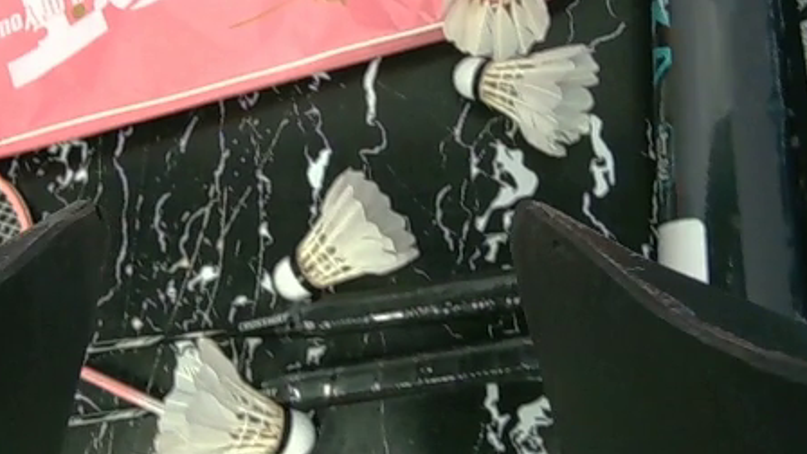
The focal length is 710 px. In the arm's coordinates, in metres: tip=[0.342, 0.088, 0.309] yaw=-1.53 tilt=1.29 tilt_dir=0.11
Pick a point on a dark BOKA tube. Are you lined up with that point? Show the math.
Dark BOKA tube: at (726, 190)
Going straight down, the gripper lands at: (432, 356)
Gap right in the image: about 0.156 m
Gap up in the image: about 0.071 m
Image right, in the arm's axes = (cos(yaw), sin(yaw)) = (cos(-1.53), sin(-1.53)) = (0.041, -0.999)
Image up, in the arm's axes = (-sin(yaw), cos(yaw)) = (0.999, 0.041)
Move = gap right * image right + gap up * image up = 0.156 * (0.041, -0.999) + 0.071 * (0.999, 0.041) = (0.077, -0.153) m
New position = tip + move = (0.342, 0.088) + (0.077, -0.153) = (0.419, -0.065) m
Distance to move = sqrt(0.077^2 + (-0.153)^2) = 0.171 m
Lined up (within 0.02 m)? 0.171 >= 0.02, so no
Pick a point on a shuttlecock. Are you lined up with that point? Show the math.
Shuttlecock: at (361, 238)
Going straight down, the gripper lands at: (432, 356)
Gap right in the image: about -0.032 m
Gap up in the image: about 0.060 m
Image right, in the arm's axes = (cos(yaw), sin(yaw)) = (cos(-1.53), sin(-1.53)) = (0.041, -0.999)
Image up, in the arm's axes = (-sin(yaw), cos(yaw)) = (0.999, 0.041)
Move = gap right * image right + gap up * image up = -0.032 * (0.041, -0.999) + 0.060 * (0.999, 0.041) = (0.059, 0.034) m
New position = tip + move = (0.342, 0.088) + (0.059, 0.034) = (0.401, 0.122) m
Distance to move = sqrt(0.059^2 + 0.034^2) = 0.068 m
Lined up (within 0.02 m)? 0.068 >= 0.02, so no
